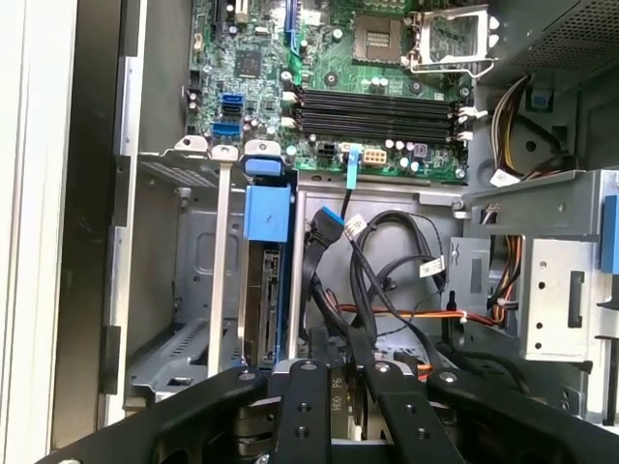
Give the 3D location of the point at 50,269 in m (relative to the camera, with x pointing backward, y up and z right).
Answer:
(-0.332, -0.029, -0.227)

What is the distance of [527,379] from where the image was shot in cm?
23.3

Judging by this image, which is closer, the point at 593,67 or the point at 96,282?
the point at 96,282

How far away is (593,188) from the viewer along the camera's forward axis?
19.7 cm

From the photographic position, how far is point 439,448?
7.5 centimetres

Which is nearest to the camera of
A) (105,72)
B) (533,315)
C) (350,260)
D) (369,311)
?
(105,72)

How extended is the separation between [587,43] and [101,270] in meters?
0.342

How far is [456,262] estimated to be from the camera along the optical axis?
0.294 m

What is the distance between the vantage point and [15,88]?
328 millimetres

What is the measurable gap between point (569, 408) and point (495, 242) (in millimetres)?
133

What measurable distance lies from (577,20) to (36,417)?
515mm

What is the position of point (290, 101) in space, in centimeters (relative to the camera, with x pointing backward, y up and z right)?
(-31.4, 11.1, -1.6)

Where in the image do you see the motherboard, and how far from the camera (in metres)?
(368, 97), 0.325 metres

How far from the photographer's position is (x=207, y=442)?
3.79 inches

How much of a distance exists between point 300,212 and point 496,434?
0.129m

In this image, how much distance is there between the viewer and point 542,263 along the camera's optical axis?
0.625ft

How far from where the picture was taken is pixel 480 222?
0.315m

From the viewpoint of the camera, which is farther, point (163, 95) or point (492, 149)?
point (492, 149)
